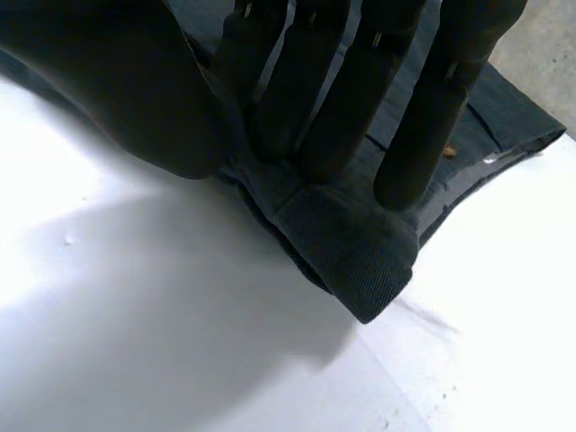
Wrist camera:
1. Estimate how far the dark fabric at 356,244 lies from the point at 103,407 in the physical scene. (in inches) Answer in JSON.
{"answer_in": 3.5}
2. Depth estimate for the point at 379,392, please. (in inches) Answer in JSON.
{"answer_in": 6.0}
3. For this image, determine the depth of the dark fabric at 356,244. (in inches) Answer in JSON.
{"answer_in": 5.6}
4. What's the distance to the point at 428,140 from the camera position? (in inches) Answer in JSON.
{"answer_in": 4.9}
5. How far back from the lens is the point at 103,407? (in inches) Answer in JSON.
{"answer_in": 4.4}
